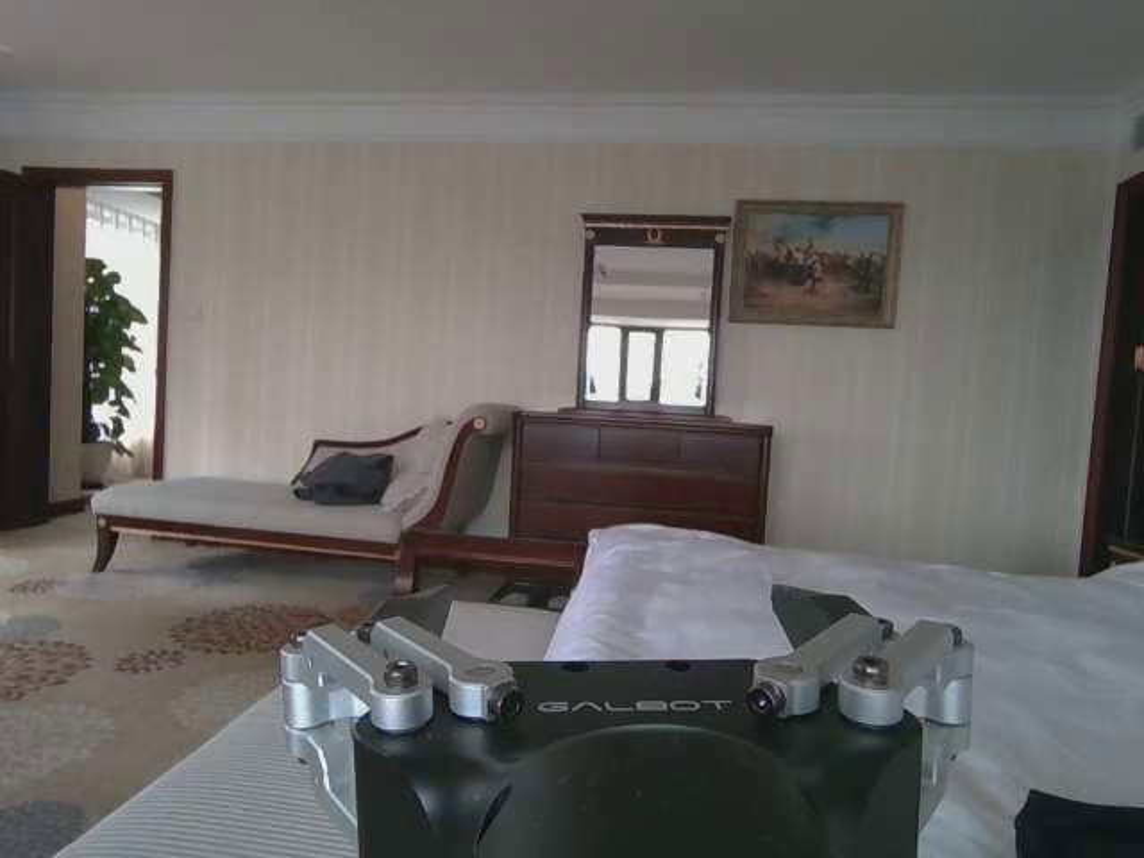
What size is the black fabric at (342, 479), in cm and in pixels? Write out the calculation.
True size ≈ 44.4 cm
Opposite edges: (297, 479), (388, 479)
Size in pixels = 388 − 297 = 91 px
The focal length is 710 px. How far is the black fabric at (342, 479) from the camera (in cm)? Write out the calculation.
Depth = focal length × true size / size in pixels = 710 × 44.4 / 91 = 346.4 cm
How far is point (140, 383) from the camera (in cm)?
458.3
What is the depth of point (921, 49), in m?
2.965
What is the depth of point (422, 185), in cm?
376.1
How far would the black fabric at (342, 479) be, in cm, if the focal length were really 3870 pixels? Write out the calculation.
Depth = focal length × true size / size in pixels = 3870 × 44.4 / 91 = 1888.2 cm
